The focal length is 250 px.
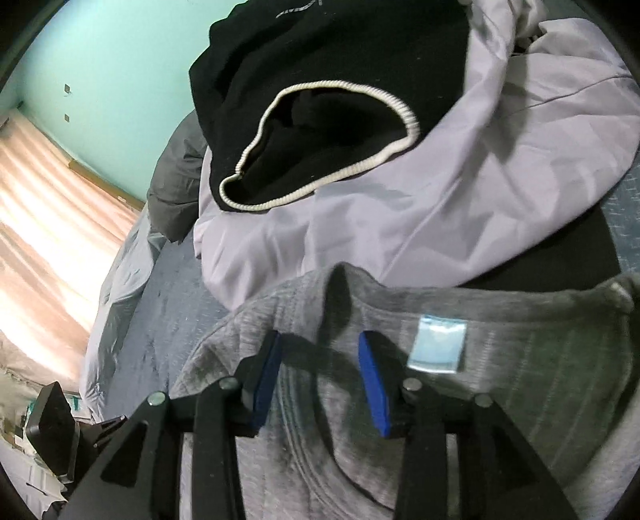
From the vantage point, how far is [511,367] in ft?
0.262

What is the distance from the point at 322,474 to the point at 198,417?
82mm

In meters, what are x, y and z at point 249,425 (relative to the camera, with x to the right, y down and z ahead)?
(-0.021, 0.046, 0.062)

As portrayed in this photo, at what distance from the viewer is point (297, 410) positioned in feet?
0.365

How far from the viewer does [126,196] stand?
124.8 cm

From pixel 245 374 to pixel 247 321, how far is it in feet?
0.179

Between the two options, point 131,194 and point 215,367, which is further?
point 131,194

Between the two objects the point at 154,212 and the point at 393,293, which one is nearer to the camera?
the point at 393,293

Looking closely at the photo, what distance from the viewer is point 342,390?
0.112m

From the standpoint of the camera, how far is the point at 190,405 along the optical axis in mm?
69

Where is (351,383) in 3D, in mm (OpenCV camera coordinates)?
(17, 54, 113)

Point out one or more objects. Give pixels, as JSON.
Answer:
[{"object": "grey sweater", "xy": [500, 400]}]

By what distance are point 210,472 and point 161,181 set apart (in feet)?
2.555

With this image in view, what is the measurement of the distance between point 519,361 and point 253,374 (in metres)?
0.116

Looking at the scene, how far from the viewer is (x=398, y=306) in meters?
0.113

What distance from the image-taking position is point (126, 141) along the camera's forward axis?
85.6 cm

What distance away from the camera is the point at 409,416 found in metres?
0.063

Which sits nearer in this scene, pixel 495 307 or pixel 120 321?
pixel 495 307
